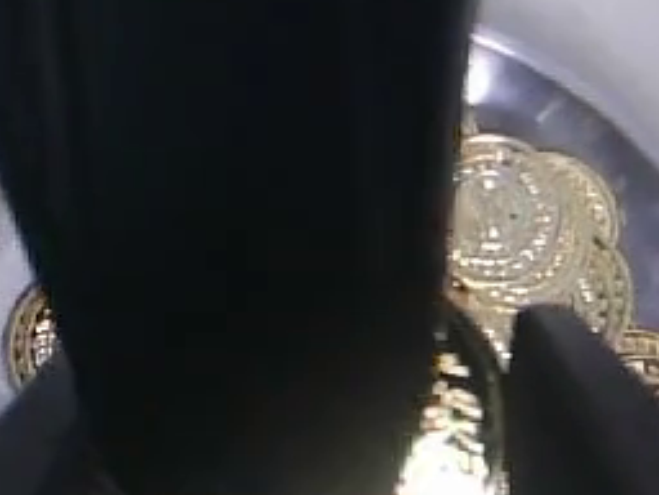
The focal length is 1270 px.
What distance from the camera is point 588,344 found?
108 mm

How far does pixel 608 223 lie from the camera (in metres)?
0.299

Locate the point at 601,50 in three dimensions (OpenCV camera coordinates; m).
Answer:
(0.067, -0.048, 0.308)

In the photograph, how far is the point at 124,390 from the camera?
3.41 inches

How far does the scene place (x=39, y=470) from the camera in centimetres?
9.1

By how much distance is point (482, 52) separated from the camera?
0.296 metres

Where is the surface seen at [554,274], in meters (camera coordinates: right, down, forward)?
(0.051, 0.006, 0.293)

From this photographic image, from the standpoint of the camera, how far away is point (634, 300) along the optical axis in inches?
11.83

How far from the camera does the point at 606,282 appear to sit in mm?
296

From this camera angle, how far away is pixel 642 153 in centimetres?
29.9

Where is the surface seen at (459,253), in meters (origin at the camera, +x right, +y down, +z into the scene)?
(0.029, 0.001, 0.291)

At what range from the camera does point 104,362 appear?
84 mm
